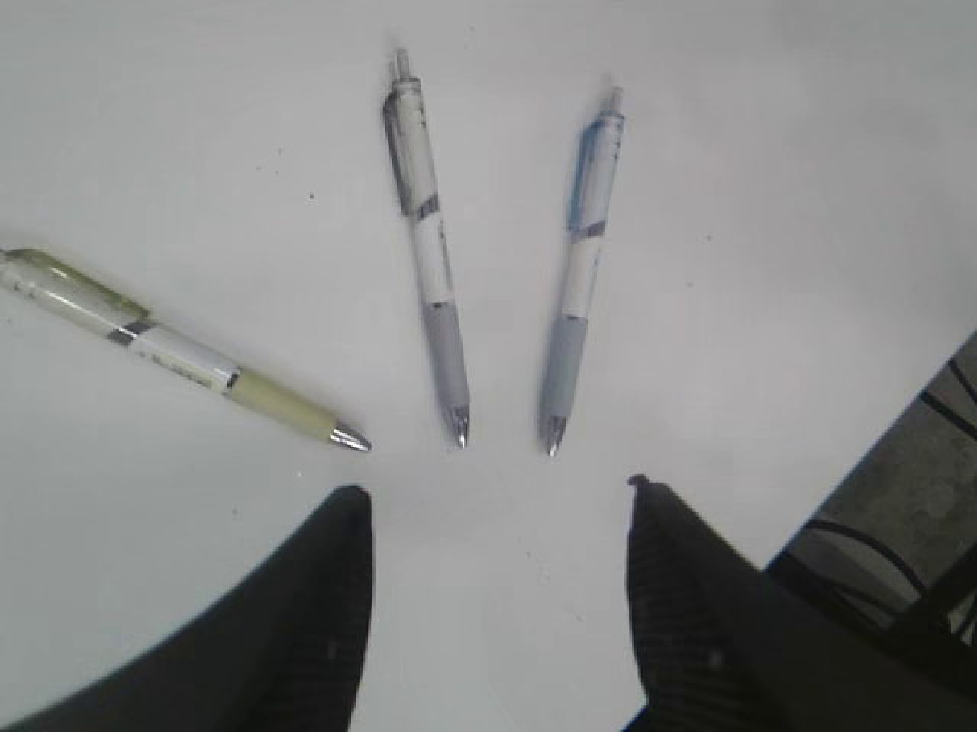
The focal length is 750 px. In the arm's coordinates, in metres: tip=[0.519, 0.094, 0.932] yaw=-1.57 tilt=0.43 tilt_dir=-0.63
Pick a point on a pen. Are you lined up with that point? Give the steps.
Pen: pixel (405, 122)
Going straight down, the gripper lands at: (380, 411)
Gap right in the picture ≈ 0.008 m
Gap up in the picture ≈ 0.110 m
Picture right, in the arm's axes = (cos(yaw), sin(yaw)) = (cos(-1.57), sin(-1.57)) = (0.001, -1.000)
Picture up, in the arm's axes = (-sin(yaw), cos(yaw)) = (1.000, 0.001)
Move = gap right · picture right + gap up · picture up = 0.008 · (0.001, -1.000) + 0.110 · (1.000, 0.001) = (0.110, -0.008) m
Target = tip + move = (0.519, 0.094) + (0.110, -0.008) = (0.629, 0.086) m
Length of the move = √(0.110² + (-0.008)²) = 0.110 m
Lined up (within 0.02 m)? 0.110 ≥ 0.02, so no
